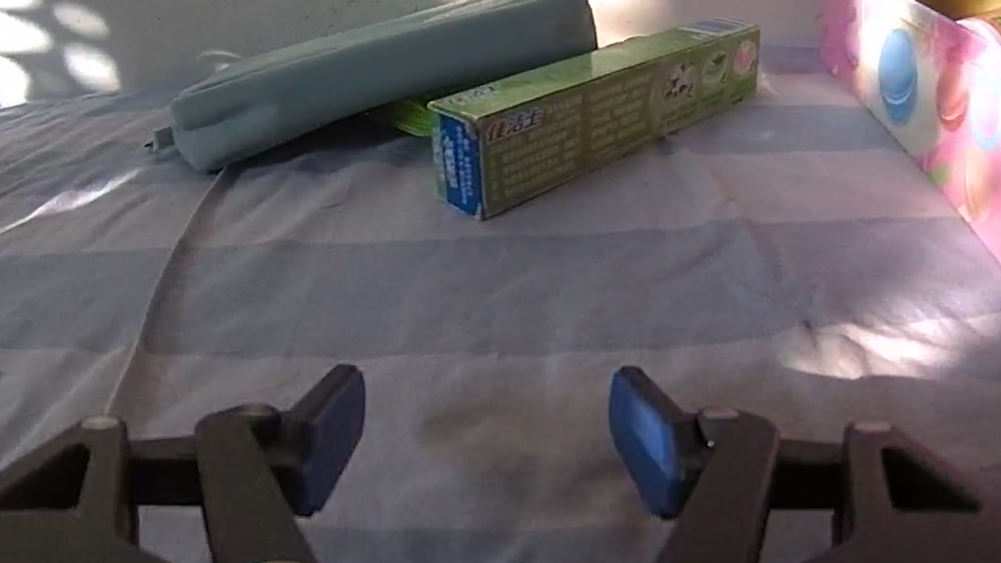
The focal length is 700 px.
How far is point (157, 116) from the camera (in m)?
0.401
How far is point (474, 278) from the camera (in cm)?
22.8
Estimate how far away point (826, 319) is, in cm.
19.3
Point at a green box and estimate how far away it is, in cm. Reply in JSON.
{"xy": [513, 138], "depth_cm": 25.4}
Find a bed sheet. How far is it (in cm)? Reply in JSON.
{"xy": [25, 273], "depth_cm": 25.2}
